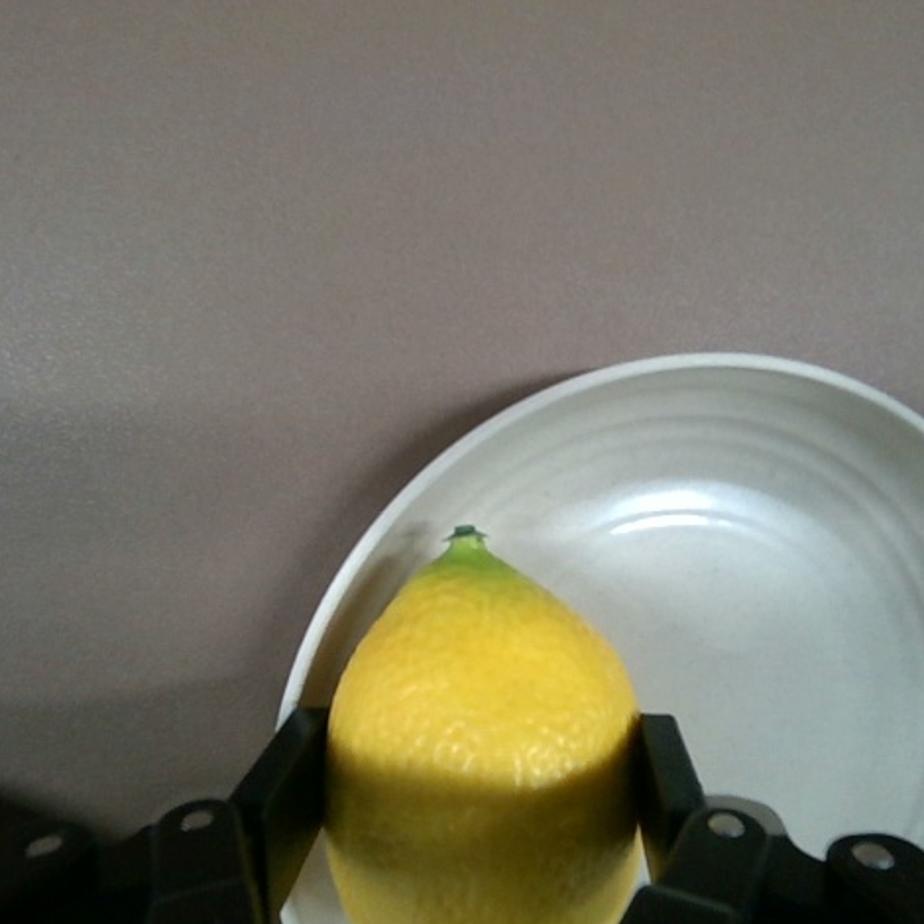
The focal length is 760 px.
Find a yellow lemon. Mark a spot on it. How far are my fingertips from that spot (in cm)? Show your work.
Where the fingertips would meet: at (483, 768), depth: about 16.4 cm
Yellow lemon: at (480, 689), depth: about 13.3 cm
Ahead = object depth - fingertip depth = 13.3 - 16.4 = -3.1 cm
Right of the fingertips: about 0.1 cm
Down from the fingertips: about -2.6 cm
Total distance = sqrt(ahead^2 + right^2 + down^2) = sqrt((-3.1)^2 + 0.1^2 + (-2.6)^2) = 4.0 cm
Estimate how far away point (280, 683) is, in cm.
17.9
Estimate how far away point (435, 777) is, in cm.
12.7
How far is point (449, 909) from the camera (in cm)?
12.5
